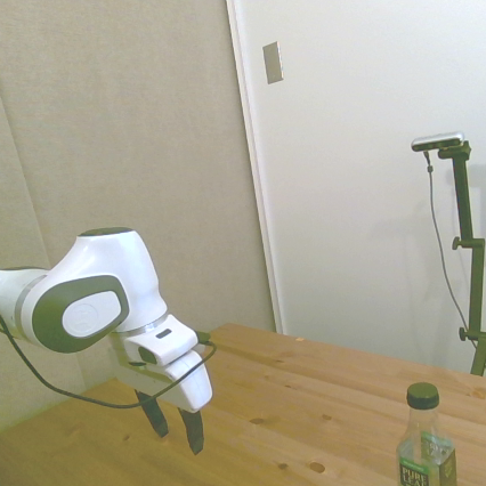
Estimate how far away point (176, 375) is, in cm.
57.4
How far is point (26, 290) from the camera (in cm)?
52.1
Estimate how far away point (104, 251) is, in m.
0.549
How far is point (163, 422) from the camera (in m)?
0.719
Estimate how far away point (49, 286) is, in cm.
50.3
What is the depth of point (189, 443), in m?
0.656
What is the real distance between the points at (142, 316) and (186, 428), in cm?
18.2
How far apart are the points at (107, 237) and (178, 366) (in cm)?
18.7
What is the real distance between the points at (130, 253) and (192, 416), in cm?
25.0
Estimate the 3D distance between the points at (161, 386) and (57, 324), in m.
0.183
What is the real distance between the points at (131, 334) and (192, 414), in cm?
14.8
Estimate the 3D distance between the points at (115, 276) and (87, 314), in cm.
5.9
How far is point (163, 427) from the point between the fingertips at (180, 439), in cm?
4.2
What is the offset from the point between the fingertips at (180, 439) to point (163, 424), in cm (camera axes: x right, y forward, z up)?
-3.3, 2.2, 1.6
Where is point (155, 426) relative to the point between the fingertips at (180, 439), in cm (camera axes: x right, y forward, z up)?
-4.3, 1.1, 1.8
